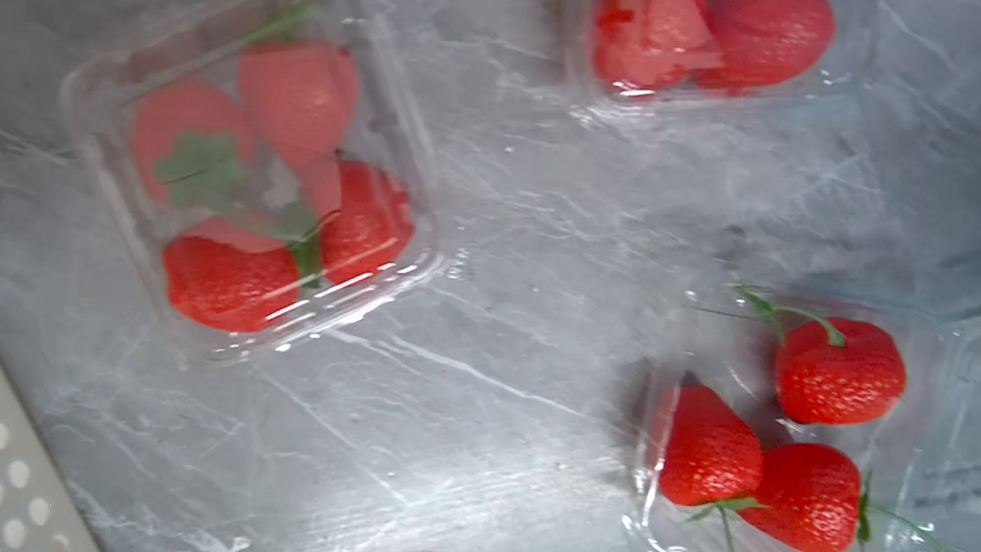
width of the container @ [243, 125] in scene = 11.8 centimeters.
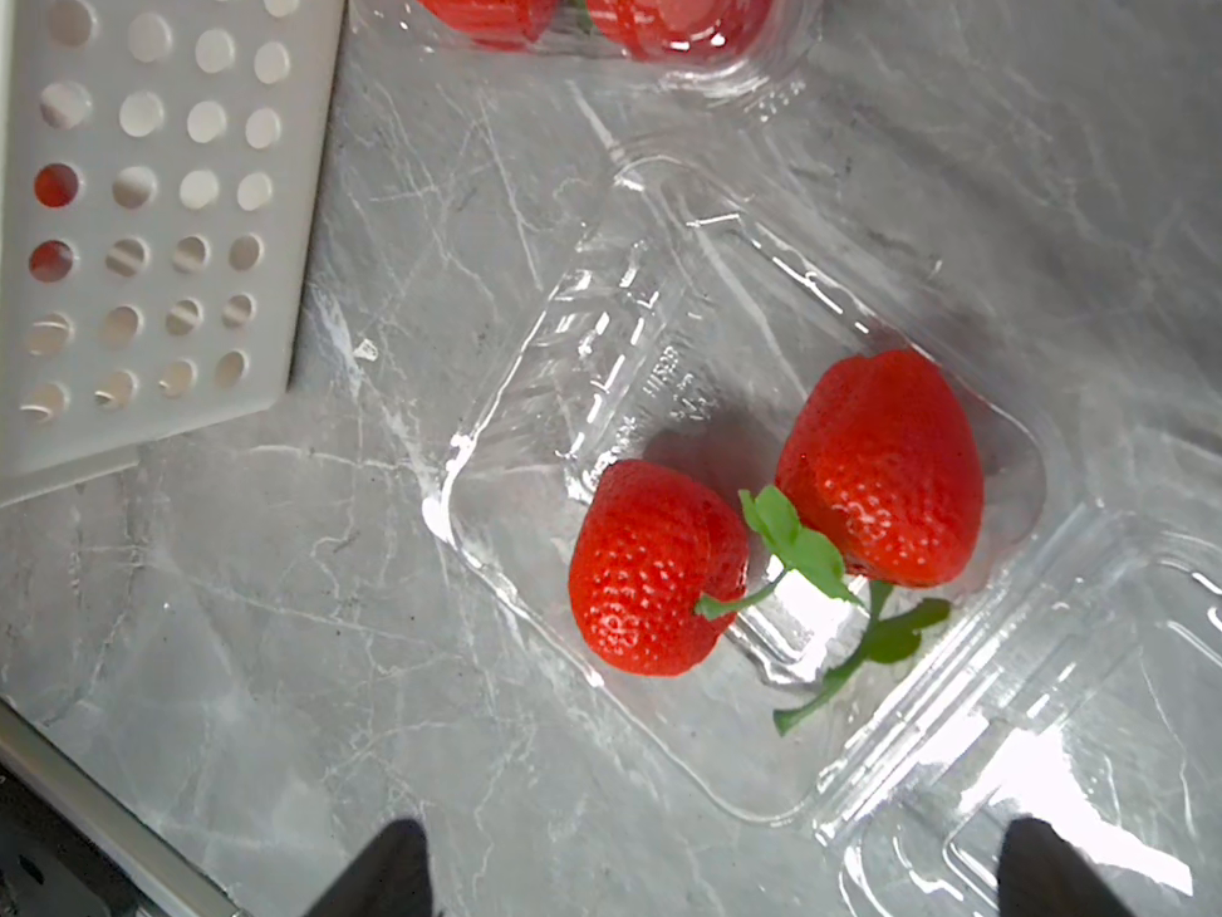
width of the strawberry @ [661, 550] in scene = 3.2 centimeters.
